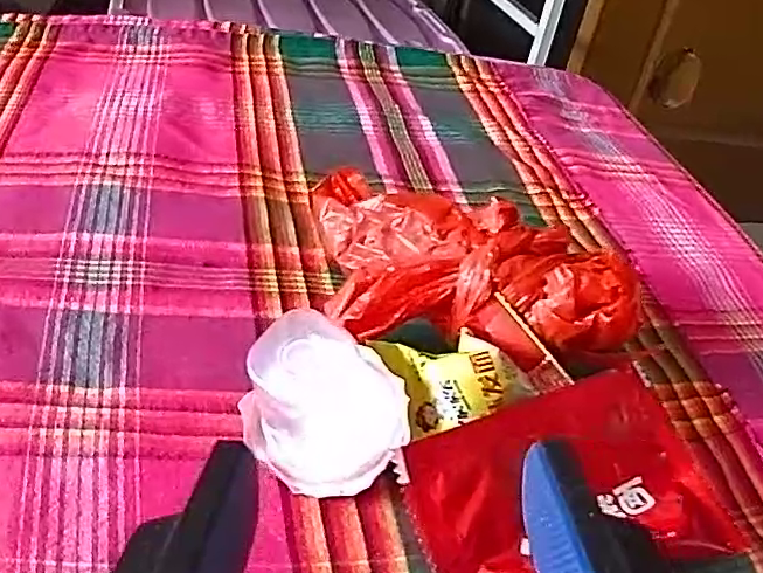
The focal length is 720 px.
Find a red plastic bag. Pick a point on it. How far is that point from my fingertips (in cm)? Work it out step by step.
Where the fingertips would meet: at (386, 458), depth ≈ 13.1 cm
Red plastic bag: at (413, 255), depth ≈ 23.9 cm
Ahead = object depth - fingertip depth = 23.9 - 13.1 = 10.8 cm
Right of the fingertips ≈ 0.9 cm
Down from the fingertips ≈ -4.0 cm
Total distance = √(ahead² + right² + down²) = √(10.8² + 0.9² + (-4.0)²) = 11.6 cm
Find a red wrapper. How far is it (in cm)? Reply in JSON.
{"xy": [646, 477], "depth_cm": 20.9}
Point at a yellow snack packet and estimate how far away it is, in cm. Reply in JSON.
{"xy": [471, 382], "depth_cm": 20.5}
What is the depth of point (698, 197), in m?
0.401
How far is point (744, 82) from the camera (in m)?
1.280
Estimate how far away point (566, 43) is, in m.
1.161
